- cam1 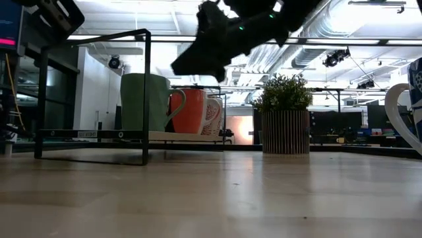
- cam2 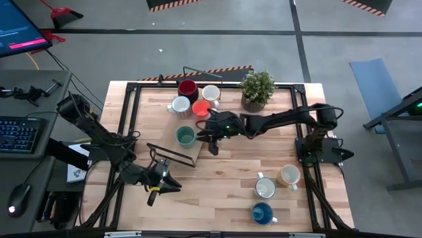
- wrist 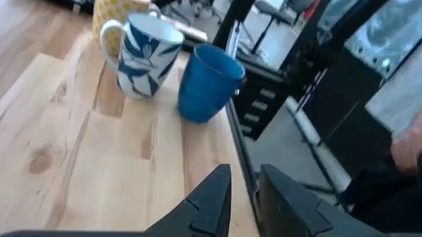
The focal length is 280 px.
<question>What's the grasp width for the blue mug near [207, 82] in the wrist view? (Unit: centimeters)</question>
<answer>Roughly 8.0 centimeters.</answer>
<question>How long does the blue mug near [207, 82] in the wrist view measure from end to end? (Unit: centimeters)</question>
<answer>Roughly 12.6 centimeters.</answer>
